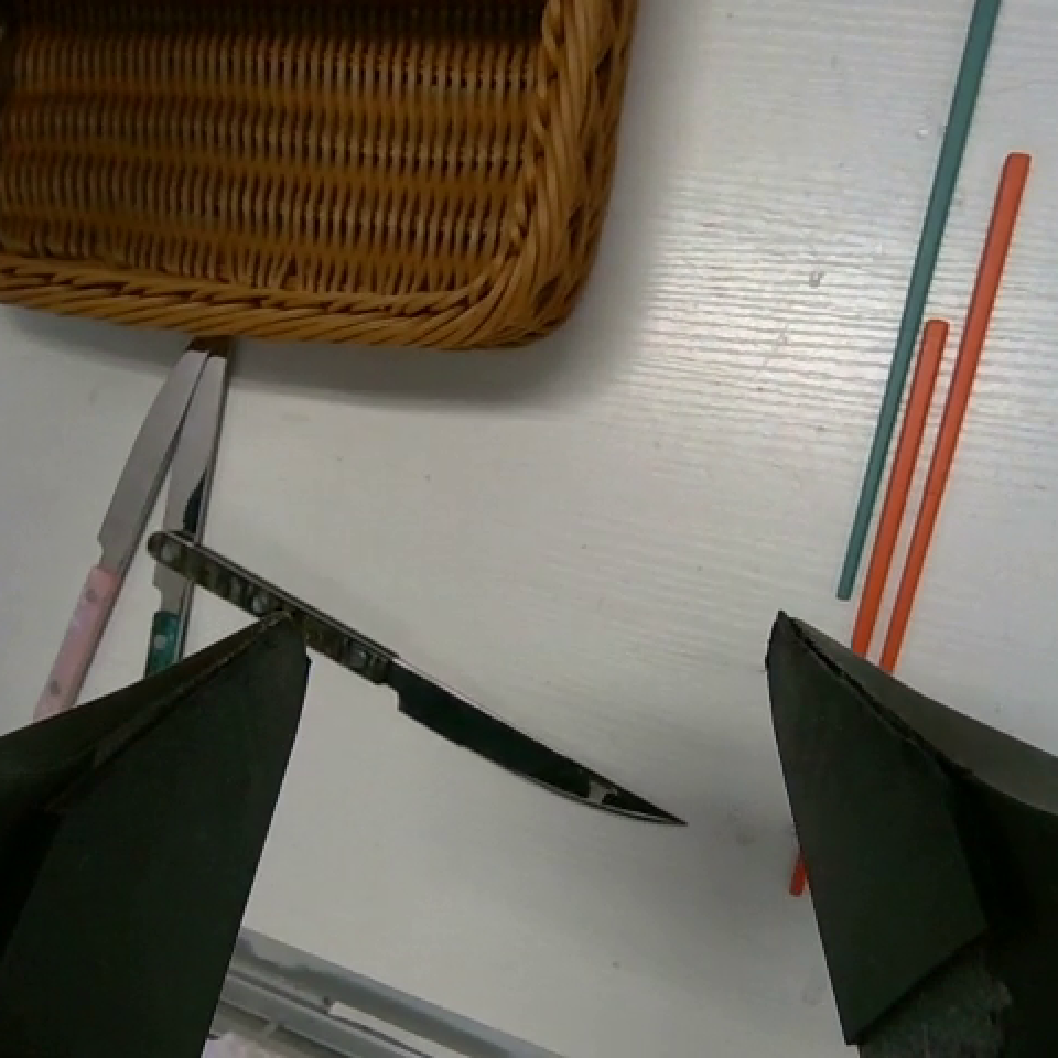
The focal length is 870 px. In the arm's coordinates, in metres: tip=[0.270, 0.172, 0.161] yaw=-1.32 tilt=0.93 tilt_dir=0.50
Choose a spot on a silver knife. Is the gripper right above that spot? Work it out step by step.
Silver knife: pixel (435, 706)
Spot straight below the gripper: (693, 594)
Offset right in the picture ≈ -0.096 m
Offset up in the picture ≈ -0.044 m
Picture right, in the arm's axes = (cos(yaw), sin(yaw)) = (cos(-1.32), sin(-1.32)) = (0.248, -0.969)
Picture up, in the arm's axes = (-sin(yaw), cos(yaw)) = (0.969, 0.248)
Move = offset right · picture right + offset up · picture up = -0.096 · (0.248, -0.969) + (-0.044) · (0.969, 0.248) = (-0.066, 0.082) m
Target = tip + move = (0.270, 0.172) + (-0.066, 0.082) = (0.204, 0.254) m
Length of the move = √((-0.066)² + 0.082²) = 0.105 m
Lined up (within 0.02 m)? 0.105 ≥ 0.02, so no
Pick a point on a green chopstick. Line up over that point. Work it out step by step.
Green chopstick: pixel (895, 395)
Spot straight below the gripper: (693, 594)
Offset right in the picture ≈ 0.064 m
Offset up in the picture ≈ 0.063 m
Picture right, in the arm's axes = (cos(yaw), sin(yaw)) = (cos(-1.32), sin(-1.32)) = (0.248, -0.969)
Picture up, in the arm's axes = (-sin(yaw), cos(yaw)) = (0.969, 0.248)
Move = offset right · picture right + offset up · picture up = 0.064 · (0.248, -0.969) + 0.063 · (0.969, 0.248) = (0.077, -0.046) m
Target = tip + move = (0.270, 0.172) + (0.077, -0.046) = (0.347, 0.126) m
Length of the move = √(0.077² + (-0.046)²) = 0.090 m
Already lined up (within 0.02 m)? 0.090 ≥ 0.02, so no
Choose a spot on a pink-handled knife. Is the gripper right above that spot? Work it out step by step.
Pink-handled knife: pixel (153, 452)
Spot straight below the gripper: (693, 594)
Offset right in the picture ≈ -0.223 m
Offset up in the picture ≈ 0.053 m
Picture right, in the arm's axes = (cos(yaw), sin(yaw)) = (cos(-1.32), sin(-1.32)) = (0.248, -0.969)
Picture up, in the arm's axes = (-sin(yaw), cos(yaw)) = (0.969, 0.248)
Move = offset right · picture right + offset up · picture up = -0.223 · (0.248, -0.969) + 0.053 · (0.969, 0.248) = (-0.004, 0.229) m
Target = tip + move = (0.270, 0.172) + (-0.004, 0.229) = (0.266, 0.401) m
Length of the move = √((-0.004)² + 0.229²) = 0.229 m
Lined up (within 0.02 m)? 0.229 ≥ 0.02, so no
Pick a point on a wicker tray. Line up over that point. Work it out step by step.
Wicker tray: pixel (318, 170)
Spot straight below the gripper: (693, 594)
Offset right in the picture ≈ -0.140 m
Offset up in the picture ≈ 0.157 m
Picture right, in the arm's axes = (cos(yaw), sin(yaw)) = (cos(-1.32), sin(-1.32)) = (0.248, -0.969)
Picture up, in the arm's axes = (-sin(yaw), cos(yaw)) = (0.969, 0.248)
Move = offset right · picture right + offset up · picture up = -0.140 · (0.248, -0.969) + 0.157 · (0.969, 0.248) = (0.117, 0.175) m
Target = tip + move = (0.270, 0.172) + (0.117, 0.175) = (0.387, 0.347) m
Length of the move = √(0.117² + 0.175²) = 0.211 m
Already lined up (within 0.02 m)? 0.211 ≥ 0.02, so no
